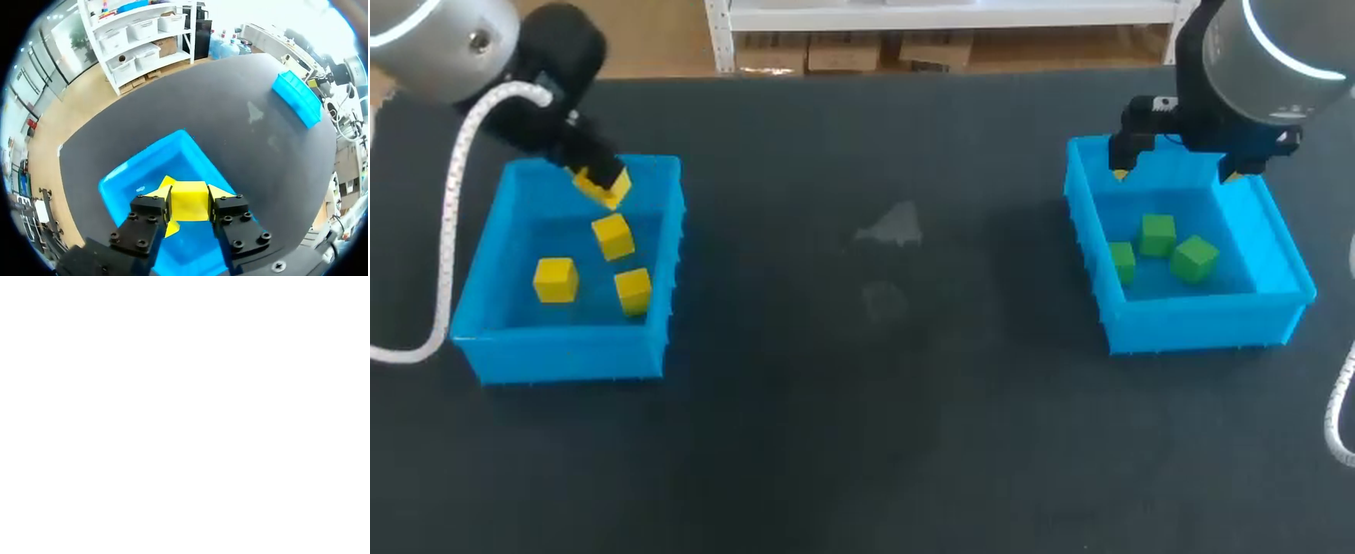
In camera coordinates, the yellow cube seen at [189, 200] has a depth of 99 millimetres.
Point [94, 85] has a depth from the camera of 1372 millimetres.
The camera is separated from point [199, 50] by 1420 millimetres.
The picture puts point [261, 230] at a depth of 45 millimetres.
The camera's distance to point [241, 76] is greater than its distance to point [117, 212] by 215 millimetres.
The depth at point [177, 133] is 181 millimetres.
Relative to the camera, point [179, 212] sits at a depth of 99 millimetres.
